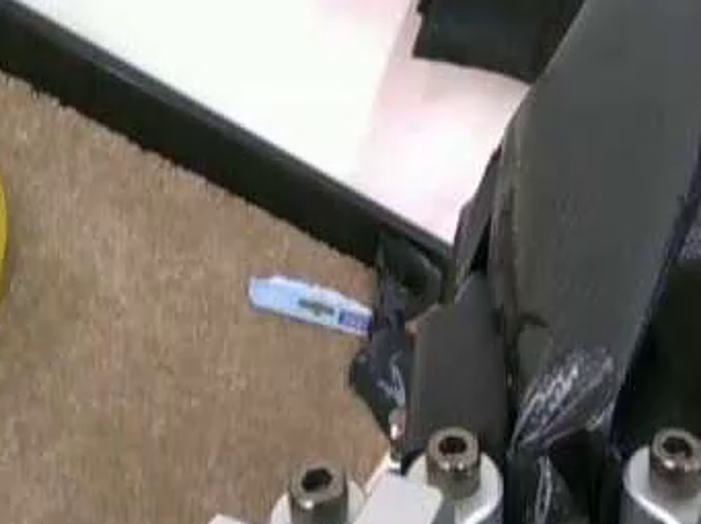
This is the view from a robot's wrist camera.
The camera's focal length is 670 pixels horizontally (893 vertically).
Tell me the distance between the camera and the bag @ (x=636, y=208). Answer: approximately 10.3 cm
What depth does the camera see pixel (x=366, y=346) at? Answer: approximately 54.8 cm
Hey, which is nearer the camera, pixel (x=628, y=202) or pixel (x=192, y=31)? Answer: pixel (x=628, y=202)
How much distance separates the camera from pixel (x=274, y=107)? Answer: approximately 50.5 cm
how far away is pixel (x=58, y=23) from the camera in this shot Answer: approximately 48.8 cm
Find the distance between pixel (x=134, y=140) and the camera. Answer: approximately 53.5 cm
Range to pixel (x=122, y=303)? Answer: approximately 48.4 cm
